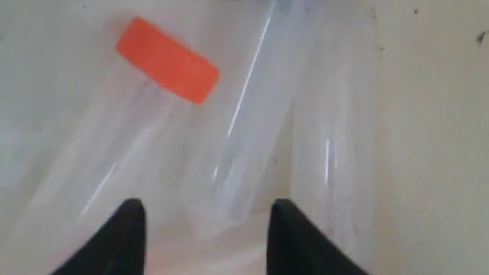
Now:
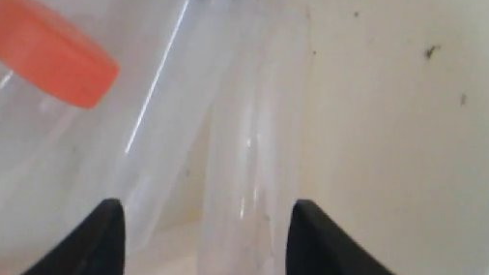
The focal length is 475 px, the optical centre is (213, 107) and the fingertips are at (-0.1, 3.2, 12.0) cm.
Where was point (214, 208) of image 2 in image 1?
[300, 190]
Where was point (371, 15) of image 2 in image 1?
[428, 9]
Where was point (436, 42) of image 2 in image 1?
[485, 28]
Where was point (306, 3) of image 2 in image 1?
[372, 6]
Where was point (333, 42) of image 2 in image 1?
[398, 38]
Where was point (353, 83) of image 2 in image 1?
[417, 72]
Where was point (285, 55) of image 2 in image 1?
[356, 54]
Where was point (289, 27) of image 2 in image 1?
[357, 29]
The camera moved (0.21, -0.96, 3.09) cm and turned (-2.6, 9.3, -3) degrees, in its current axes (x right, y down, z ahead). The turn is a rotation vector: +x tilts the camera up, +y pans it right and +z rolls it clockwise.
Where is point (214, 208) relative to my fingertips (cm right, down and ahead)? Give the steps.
In image 1: (300, 190)
Lens distortion: small
Corrected for the turn = (300, 190) rotated by (2.6, -9.3, 3) degrees = (218, 169)
Shift in y = 169 − 208 = -39 px
Pixels from centre = 169 − 107 = 62 px
Depth = (focal length × move down − pixels from centre × move ahead) / shift = (475 × (-0.96) − 62 × 3.09) / (-39) = (-456 − 191.58) / (-39) = -647.58 / (-39) = 16.6 cm
Right of the camera = (x − centre x) × depth / focal length = (214 − 213) × 16.6 / 475 = 0.0 cm
Down from the camera = (y − centre y) × depth / focal length = (208 − 107) × 16.6 / 475 = 3.5 cm
Offset = (right, down, depth) − fingertips = (0.0, 3.5, 16.6) − (-0.1, 3.2, 12.0) = (0.1, 0.3, 4.6) cm
Between the fingers? no
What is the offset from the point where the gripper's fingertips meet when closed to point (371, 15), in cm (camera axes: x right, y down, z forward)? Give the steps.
In image 1: (428, 9)
Lens distortion: small
Corrected for the turn = (428, 9) rotated by (2.6, -9.3, 3) degrees = (347, 2)
Shift in x = 347 − 371 = -24 px
Pixels from centre = 347 − 213 = 134 px
Depth = (focal length × move right − pixels from centre × move ahead) / shift = (475 × 0.21 − 134 × 3.09) / (-24) = (99.75 − 414.06) / (-24) = -314.31 / (-24) = 13.1 cm
Right of the camera = (x − centre x) × depth / focal length = (371 − 213) × 13.1 / 475 = 4.4 cm
Down from the camera = (y − centre y) × depth / focal length = (15 − 107) × 13.1 / 475 = -2.5 cm
Offset = (right, down, depth) − fingertips = (4.4, -2.5, 13.1) − (-0.1, 3.2, 12.0) = (4.5, -5.7, 1.1) cm
Between the fingers? no
